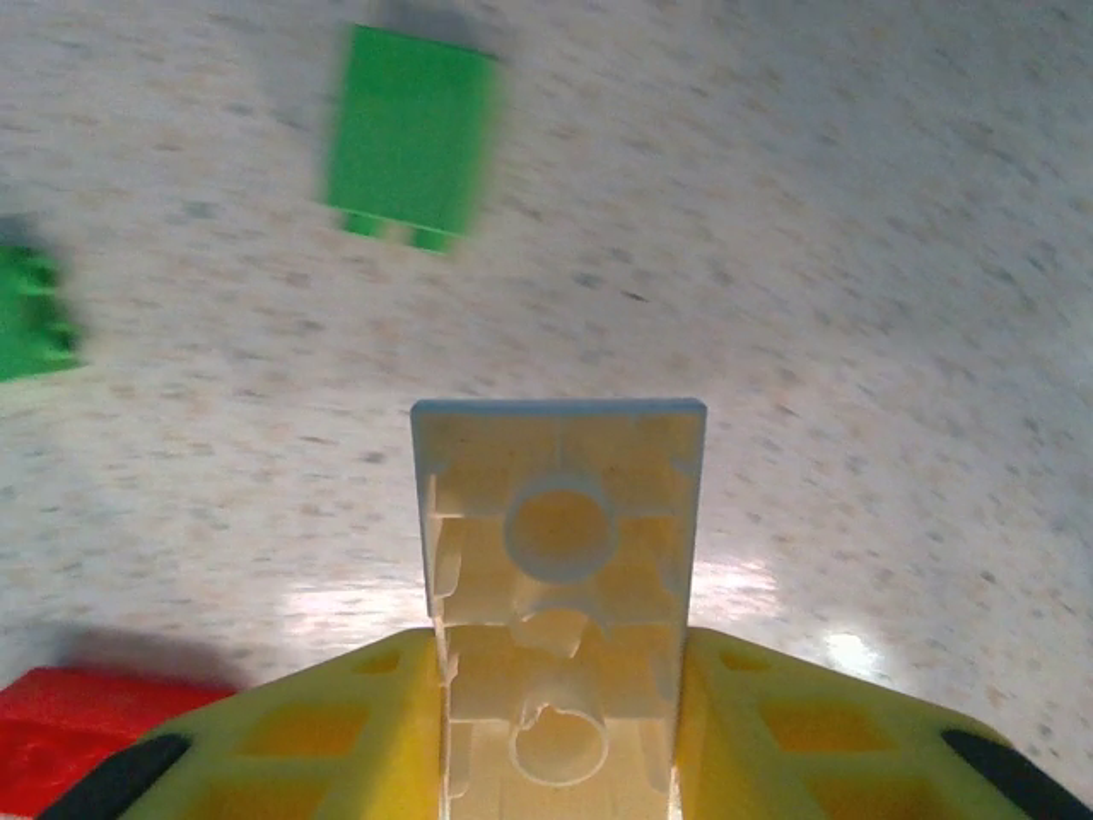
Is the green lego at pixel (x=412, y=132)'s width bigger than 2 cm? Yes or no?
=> Yes.
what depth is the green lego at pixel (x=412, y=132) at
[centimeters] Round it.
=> 14
